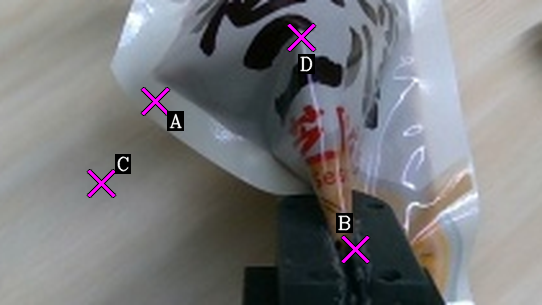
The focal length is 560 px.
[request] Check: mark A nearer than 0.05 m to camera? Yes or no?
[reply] No
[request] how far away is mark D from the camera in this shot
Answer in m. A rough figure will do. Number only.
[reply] 0.09
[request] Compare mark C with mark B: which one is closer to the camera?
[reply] mark B
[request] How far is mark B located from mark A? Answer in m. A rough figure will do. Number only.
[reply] 0.04
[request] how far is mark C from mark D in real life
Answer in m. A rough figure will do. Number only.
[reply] 0.08
